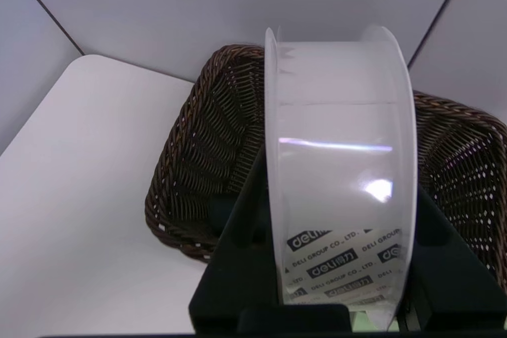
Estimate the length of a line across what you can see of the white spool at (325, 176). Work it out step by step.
Actual size ~ 3.5 cm
Edge pixels: (268, 178), (416, 175)
Size in the image = sqrt((416 - 268)**2 + (178 - 175)**2) = 148 px
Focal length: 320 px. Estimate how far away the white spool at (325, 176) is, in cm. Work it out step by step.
Distance from the camera = focal length * actual size / size in the image = 320 * 3.5 / 148 = 7.6 cm
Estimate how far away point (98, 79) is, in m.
0.42
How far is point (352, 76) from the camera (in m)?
0.09
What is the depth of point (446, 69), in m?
0.28
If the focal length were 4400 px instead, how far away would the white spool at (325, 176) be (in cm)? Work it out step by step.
Distance from the camera = focal length * actual size / size in the image = 4400 * 3.5 / 148 = 104.1 cm
